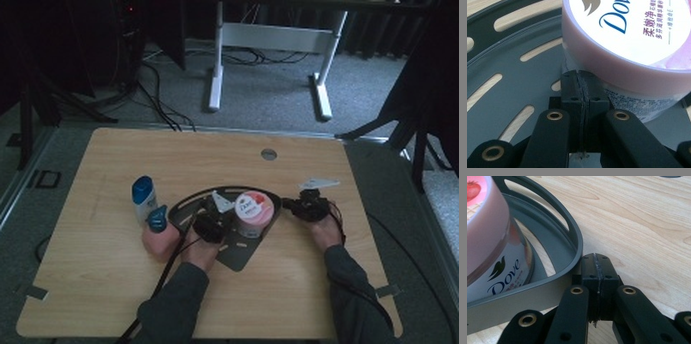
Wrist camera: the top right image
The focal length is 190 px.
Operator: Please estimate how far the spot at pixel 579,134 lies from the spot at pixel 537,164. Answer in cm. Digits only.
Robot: 3.3
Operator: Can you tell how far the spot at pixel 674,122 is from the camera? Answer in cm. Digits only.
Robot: 14.3
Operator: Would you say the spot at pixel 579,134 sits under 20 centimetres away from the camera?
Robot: yep
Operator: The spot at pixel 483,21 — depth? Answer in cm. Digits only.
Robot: 13.1
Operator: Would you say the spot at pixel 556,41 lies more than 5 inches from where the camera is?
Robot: yep
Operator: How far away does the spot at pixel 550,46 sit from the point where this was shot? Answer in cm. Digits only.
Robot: 16.6
